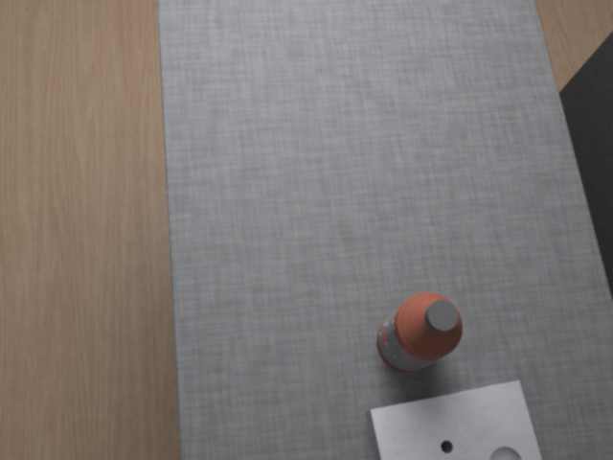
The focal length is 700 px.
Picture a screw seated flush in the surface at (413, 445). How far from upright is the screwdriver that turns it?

About 0 deg.

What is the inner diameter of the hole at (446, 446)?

About 14 millimetres.

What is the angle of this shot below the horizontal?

About 70 deg.

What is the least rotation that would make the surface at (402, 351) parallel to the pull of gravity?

About 0 deg.

